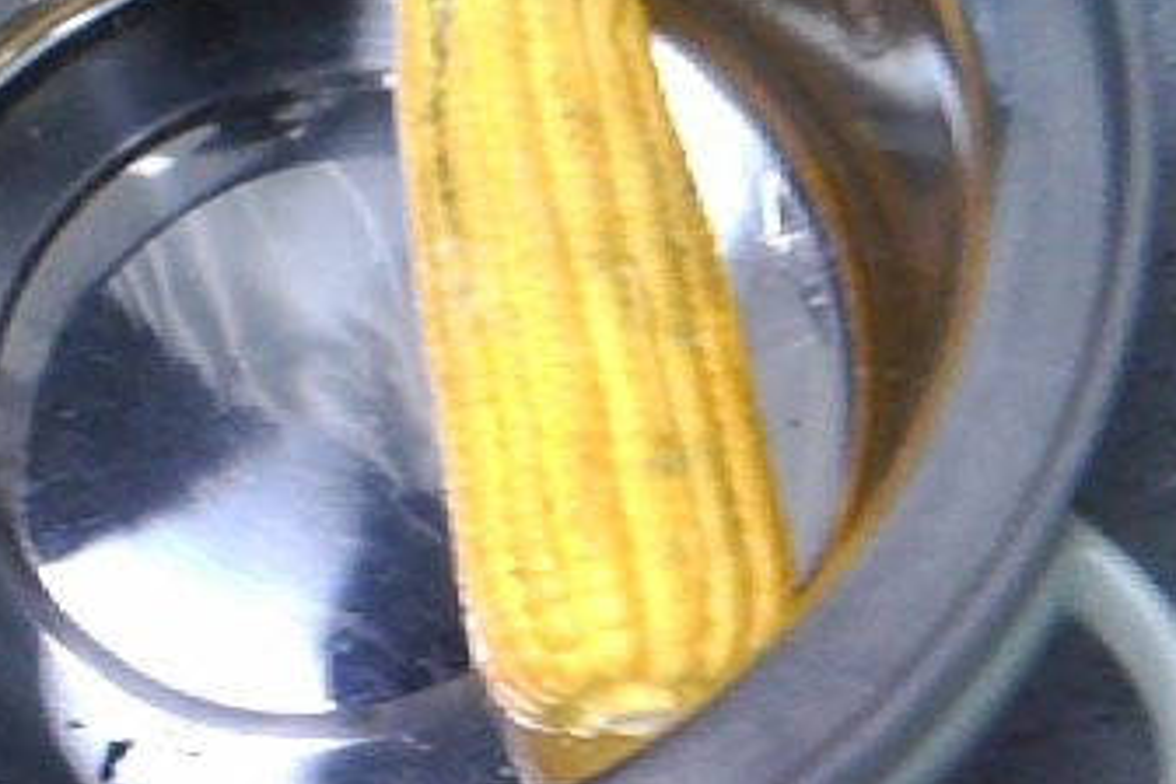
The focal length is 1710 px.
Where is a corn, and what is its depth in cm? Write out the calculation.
Location: (614, 505)
Endpoints: (422, 321), (718, 267)
Size in pixels = √((718 - 422)² + (321 - 267)²) = 301 px
True size ≈ 4.3 cm
Distance = focal length × true size / size in pixels = 1710 × 4.3 / 301 = 24.4 cm
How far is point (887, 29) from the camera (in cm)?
24.5
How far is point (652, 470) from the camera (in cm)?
22.5
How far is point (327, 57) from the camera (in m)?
0.342
